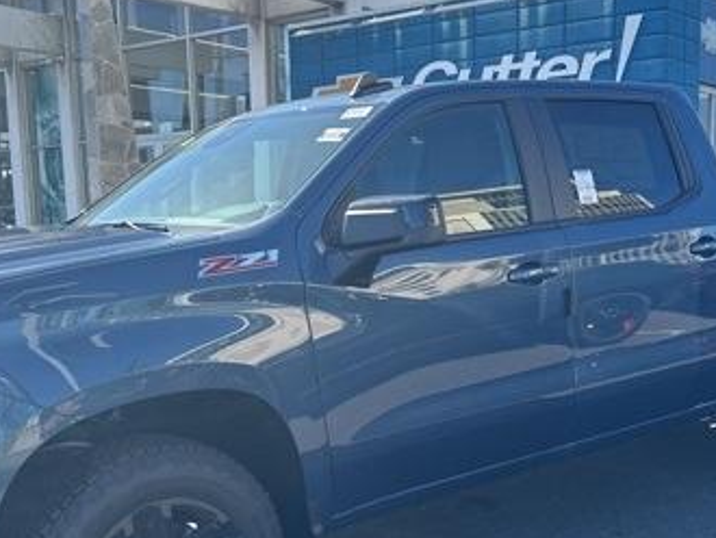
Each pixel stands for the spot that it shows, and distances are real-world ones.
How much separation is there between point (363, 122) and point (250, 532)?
1.49 meters

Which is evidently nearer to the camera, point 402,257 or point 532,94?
point 402,257

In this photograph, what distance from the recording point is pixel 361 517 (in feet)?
11.1

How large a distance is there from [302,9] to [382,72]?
279 cm

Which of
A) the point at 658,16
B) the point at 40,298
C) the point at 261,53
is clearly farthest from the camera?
the point at 261,53

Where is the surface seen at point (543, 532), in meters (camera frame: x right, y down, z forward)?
(0.85, 1.21, 4.50)

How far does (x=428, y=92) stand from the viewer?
3.75m

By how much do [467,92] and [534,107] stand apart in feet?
1.15

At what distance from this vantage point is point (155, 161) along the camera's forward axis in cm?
454

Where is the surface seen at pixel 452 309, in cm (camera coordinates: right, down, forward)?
(33, 14, 351)

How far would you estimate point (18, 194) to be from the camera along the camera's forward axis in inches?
821

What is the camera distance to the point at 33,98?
2080 cm

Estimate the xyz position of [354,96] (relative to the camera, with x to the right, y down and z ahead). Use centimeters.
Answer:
(-2, -69, 406)

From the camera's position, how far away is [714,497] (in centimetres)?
494

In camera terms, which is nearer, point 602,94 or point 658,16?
point 602,94

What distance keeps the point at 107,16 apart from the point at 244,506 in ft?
47.4

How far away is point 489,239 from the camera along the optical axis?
3697 millimetres

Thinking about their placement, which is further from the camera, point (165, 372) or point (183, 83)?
point (183, 83)

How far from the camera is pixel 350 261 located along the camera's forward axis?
10.7 feet

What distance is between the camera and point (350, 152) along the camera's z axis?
344cm

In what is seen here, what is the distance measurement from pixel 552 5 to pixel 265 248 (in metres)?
10.8

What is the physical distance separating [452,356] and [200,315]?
3.33 feet

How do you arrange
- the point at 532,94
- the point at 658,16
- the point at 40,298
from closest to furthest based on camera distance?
1. the point at 40,298
2. the point at 532,94
3. the point at 658,16
